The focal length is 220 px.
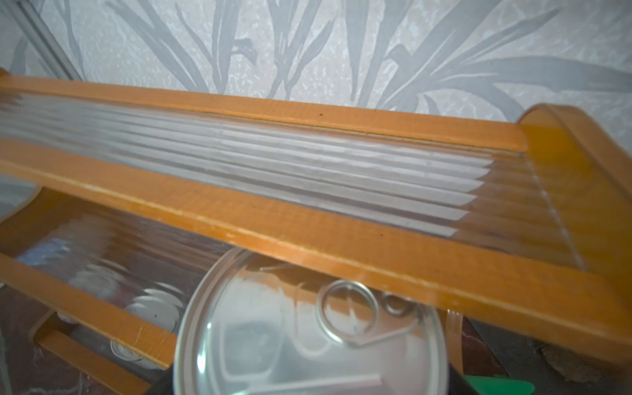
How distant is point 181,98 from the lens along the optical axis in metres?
0.171

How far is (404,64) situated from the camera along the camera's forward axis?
330 millimetres

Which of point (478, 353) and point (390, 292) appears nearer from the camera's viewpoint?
point (390, 292)

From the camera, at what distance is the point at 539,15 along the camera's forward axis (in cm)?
25.9

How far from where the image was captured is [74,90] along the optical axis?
0.201 metres

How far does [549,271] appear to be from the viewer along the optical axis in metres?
0.066

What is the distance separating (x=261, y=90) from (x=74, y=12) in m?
0.405

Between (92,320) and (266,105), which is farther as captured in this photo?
(92,320)

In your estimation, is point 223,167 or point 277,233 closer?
point 277,233

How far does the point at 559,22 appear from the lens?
0.257 meters

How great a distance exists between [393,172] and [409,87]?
0.308m

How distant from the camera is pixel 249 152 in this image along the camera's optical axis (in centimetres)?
12.5

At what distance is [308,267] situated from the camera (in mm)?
74

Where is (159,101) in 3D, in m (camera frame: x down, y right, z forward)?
(-0.071, -0.116, 0.172)

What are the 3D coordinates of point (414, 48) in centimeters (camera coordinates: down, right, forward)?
(-19.9, 15.1, 31.5)

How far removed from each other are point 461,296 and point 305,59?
39.4cm

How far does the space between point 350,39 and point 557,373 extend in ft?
1.619

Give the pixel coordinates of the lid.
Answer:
[291,341]
